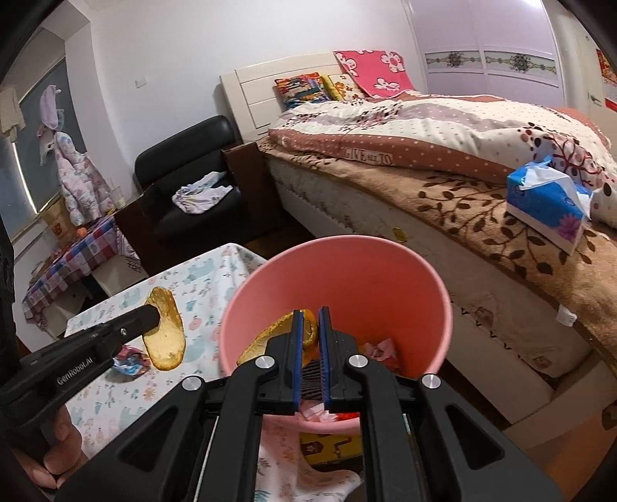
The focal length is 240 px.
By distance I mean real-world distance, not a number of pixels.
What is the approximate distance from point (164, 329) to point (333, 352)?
0.442ft

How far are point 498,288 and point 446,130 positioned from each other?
12.27 inches

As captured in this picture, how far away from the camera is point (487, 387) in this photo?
35.9cm

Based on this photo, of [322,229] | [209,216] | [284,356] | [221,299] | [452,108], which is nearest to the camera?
[284,356]

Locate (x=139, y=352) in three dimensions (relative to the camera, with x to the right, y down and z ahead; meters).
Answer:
(-0.224, 0.129, 0.235)

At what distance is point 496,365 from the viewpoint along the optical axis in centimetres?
32.6

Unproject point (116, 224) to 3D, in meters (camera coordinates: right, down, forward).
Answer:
(-1.052, -0.162, 0.971)

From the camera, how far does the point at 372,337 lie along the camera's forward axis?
348 millimetres

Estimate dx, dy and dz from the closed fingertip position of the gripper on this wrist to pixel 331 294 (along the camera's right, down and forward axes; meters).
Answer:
(0.029, 0.016, 0.187)

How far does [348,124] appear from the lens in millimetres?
737

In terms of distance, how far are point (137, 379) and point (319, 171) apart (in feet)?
2.258

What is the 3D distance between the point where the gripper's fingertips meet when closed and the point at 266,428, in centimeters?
15.1

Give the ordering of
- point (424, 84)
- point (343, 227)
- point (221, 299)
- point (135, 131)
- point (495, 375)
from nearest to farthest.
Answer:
point (221, 299), point (495, 375), point (343, 227), point (135, 131), point (424, 84)

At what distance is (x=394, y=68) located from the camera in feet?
5.583

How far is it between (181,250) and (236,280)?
103.6 cm

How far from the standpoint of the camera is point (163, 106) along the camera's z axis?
1301mm

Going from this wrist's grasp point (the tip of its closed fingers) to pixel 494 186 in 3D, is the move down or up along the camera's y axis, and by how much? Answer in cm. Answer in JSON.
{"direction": "up", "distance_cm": 16.0}

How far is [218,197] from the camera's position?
1157 mm

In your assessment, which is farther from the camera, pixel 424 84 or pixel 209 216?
pixel 424 84

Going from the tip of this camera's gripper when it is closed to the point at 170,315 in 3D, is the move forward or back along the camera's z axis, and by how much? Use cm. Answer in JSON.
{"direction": "forward", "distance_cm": 2.4}

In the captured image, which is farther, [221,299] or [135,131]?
[135,131]

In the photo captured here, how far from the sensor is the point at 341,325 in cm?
34.2

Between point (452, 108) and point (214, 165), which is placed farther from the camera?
point (214, 165)

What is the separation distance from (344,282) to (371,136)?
1.334ft

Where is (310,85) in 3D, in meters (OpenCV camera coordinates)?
(0.007, -1.289, 1.476)

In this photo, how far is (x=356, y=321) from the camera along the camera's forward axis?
0.337 meters

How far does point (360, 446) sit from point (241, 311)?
0.903ft
